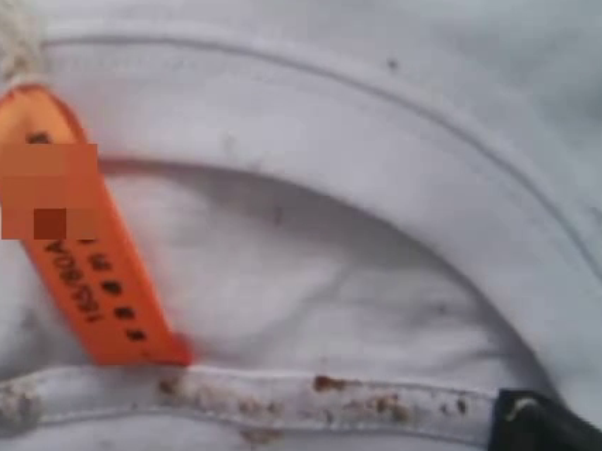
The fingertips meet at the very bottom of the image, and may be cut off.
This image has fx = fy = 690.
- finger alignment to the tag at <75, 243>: 20 millimetres to the left, 41 millimetres up
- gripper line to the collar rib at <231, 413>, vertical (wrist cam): 9 millimetres up
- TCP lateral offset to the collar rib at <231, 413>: 1 millimetre to the right
